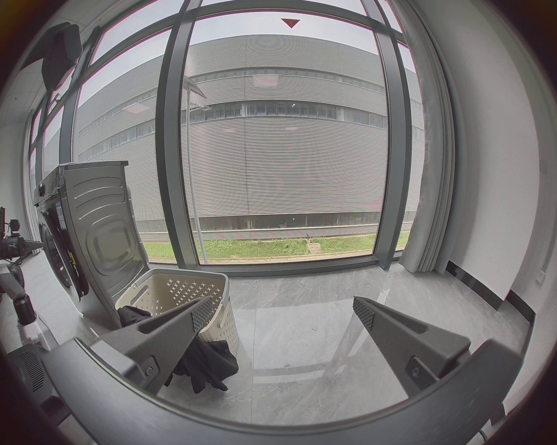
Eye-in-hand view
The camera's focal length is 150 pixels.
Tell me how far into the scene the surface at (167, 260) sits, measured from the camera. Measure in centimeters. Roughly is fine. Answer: 102 cm
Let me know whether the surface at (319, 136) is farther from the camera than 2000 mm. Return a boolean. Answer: False
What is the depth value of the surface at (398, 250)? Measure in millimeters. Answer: 1114 mm
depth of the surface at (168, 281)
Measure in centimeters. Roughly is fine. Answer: 52 cm
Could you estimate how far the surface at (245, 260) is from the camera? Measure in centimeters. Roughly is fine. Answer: 106 cm
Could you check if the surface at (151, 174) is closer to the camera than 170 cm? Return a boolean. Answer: True
